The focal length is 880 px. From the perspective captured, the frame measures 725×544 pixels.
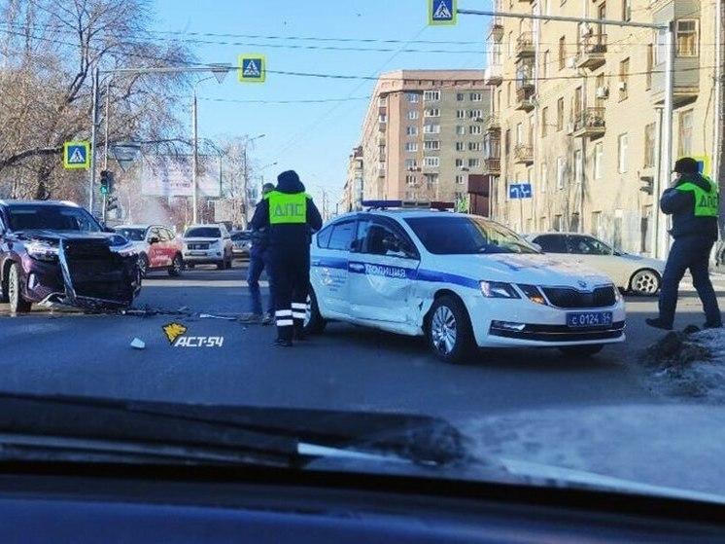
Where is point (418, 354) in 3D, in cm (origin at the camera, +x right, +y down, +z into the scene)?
(60, 89, 952)

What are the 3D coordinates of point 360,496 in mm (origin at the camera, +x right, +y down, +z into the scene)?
(-5, 420, 1645)

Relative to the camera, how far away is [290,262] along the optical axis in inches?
395

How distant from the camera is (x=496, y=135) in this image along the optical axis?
2315 inches

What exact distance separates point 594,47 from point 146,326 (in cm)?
3204

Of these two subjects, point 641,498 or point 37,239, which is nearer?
point 641,498

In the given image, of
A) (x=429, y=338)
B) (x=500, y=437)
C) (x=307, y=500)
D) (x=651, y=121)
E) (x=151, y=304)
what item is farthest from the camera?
(x=651, y=121)

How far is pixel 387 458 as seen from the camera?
5.96ft

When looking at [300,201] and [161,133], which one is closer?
[300,201]

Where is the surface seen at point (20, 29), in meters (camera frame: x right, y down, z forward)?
(-13.09, -9.28, 33.72)

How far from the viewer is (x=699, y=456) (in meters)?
2.19

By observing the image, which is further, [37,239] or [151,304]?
[151,304]

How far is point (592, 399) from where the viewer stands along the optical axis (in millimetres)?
6996

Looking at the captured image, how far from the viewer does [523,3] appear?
52.7 m

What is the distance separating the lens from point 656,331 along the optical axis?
1135 centimetres

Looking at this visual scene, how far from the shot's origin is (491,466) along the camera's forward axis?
1836 mm

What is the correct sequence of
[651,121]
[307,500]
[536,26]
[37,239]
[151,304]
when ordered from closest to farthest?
[307,500] < [37,239] < [151,304] < [651,121] < [536,26]

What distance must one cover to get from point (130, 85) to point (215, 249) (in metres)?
9.17

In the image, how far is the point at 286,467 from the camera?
1.74m

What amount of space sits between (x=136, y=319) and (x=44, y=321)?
1252mm

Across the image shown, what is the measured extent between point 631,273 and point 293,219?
33.9 feet

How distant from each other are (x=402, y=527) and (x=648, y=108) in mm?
35451

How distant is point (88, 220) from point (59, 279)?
238cm
